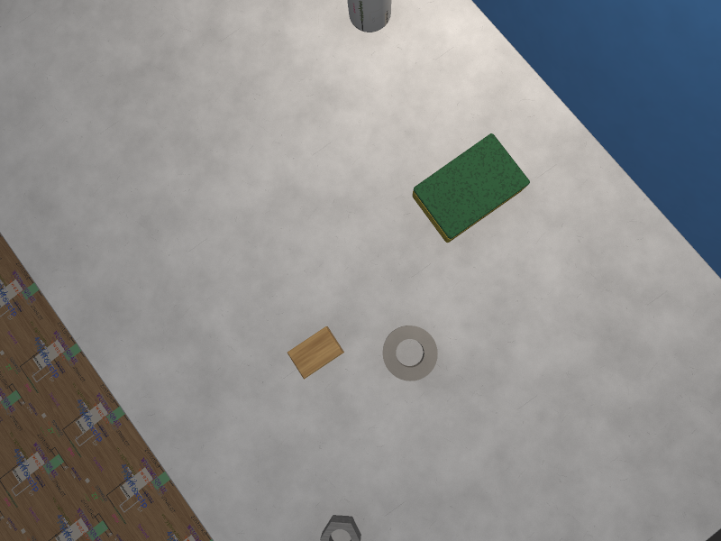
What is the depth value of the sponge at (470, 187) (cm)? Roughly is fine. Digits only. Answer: 56
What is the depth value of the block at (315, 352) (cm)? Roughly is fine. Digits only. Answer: 56
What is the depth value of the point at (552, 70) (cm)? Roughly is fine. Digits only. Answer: 109
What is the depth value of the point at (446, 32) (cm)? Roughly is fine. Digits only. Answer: 61
